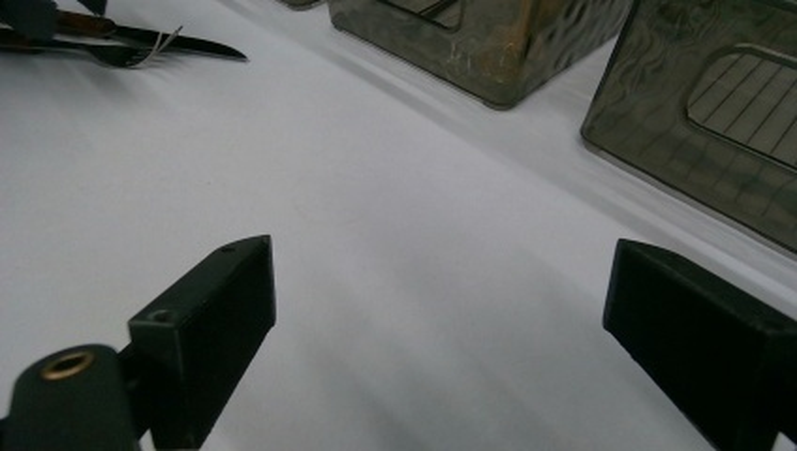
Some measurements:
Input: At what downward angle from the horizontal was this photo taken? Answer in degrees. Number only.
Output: 51
